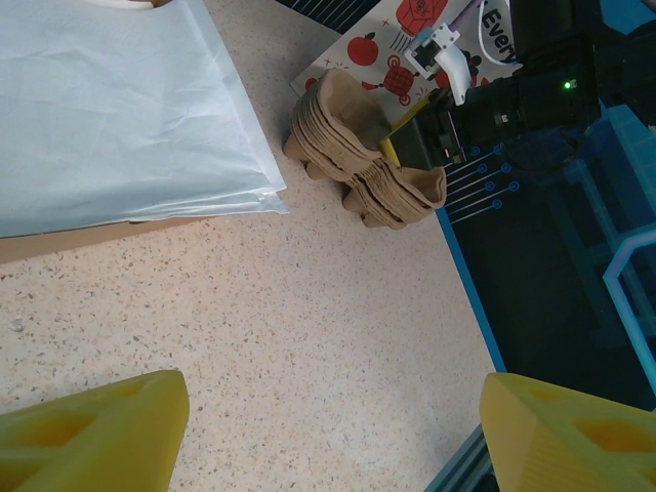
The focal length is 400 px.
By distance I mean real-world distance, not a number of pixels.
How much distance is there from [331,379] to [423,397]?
170mm

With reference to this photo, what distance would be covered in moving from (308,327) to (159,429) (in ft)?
1.13

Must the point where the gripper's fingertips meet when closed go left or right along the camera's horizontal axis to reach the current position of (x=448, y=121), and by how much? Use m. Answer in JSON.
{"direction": "right", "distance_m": 0.114}

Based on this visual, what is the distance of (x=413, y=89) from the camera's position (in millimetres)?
510

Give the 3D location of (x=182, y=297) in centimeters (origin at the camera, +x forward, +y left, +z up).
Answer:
(33.3, 12.1, -4.4)

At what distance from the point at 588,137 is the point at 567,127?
13.62 inches

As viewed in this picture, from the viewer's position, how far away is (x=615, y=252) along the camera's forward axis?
2.057 ft

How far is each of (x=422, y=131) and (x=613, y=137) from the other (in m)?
0.41

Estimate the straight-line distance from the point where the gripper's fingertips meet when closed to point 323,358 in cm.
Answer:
33.9

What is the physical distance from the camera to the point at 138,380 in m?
0.08

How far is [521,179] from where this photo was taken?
2.327 feet

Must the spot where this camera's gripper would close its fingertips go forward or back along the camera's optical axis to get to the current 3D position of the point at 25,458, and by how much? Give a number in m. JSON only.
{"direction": "back", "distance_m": 0.036}

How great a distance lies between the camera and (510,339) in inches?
29.08

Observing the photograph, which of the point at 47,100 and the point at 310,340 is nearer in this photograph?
the point at 47,100

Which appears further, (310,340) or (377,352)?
(377,352)

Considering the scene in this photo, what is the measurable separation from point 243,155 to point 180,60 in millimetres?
101

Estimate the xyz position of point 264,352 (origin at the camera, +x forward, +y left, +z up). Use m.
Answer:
(0.371, 0.059, -0.099)

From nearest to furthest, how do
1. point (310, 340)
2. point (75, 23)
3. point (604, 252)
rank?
1. point (75, 23)
2. point (310, 340)
3. point (604, 252)

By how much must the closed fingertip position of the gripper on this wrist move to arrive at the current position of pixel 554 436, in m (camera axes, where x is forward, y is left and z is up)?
(-0.030, -0.035, 0.004)

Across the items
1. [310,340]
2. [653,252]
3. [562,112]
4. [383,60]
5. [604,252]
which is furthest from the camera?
[604,252]

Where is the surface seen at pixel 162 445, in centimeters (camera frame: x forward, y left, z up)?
(8.1, 3.4, -4.1)

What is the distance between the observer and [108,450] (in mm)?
63

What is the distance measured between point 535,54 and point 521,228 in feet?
1.36

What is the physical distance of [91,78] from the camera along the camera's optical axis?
11.79 inches

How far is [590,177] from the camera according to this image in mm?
641

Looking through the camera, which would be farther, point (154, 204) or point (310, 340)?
point (310, 340)

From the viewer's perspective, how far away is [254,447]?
331 mm
